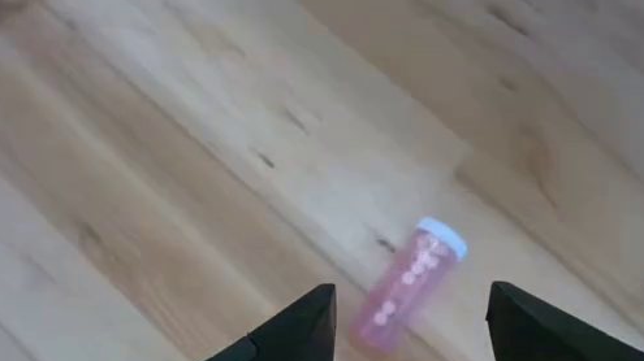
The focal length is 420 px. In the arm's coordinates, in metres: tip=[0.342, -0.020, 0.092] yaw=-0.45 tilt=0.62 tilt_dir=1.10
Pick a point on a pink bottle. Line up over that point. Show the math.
Pink bottle: at (407, 282)
Going straight down, the gripper lands at: (394, 318)
Gap right in the image ≈ 0.007 m
Gap up in the image ≈ 0.018 m
Image right, in the arm's axes = (cos(yaw), sin(yaw)) = (cos(-0.45), sin(-0.45)) = (0.900, -0.435)
Image up, in the arm's axes = (-sin(yaw), cos(yaw)) = (0.435, 0.900)
Move = gap right × image right + gap up × image up = 0.007 × (0.900, -0.435) + 0.018 × (0.435, 0.900) = (0.014, 0.013) m
New position = tip + move = (0.342, -0.020) + (0.014, 0.013) = (0.356, -0.007) m
Distance to move = √(0.014² + 0.013²) = 0.019 m
Lined up to begin with (within 0.02 m)? 0.019 < 0.02, so yes
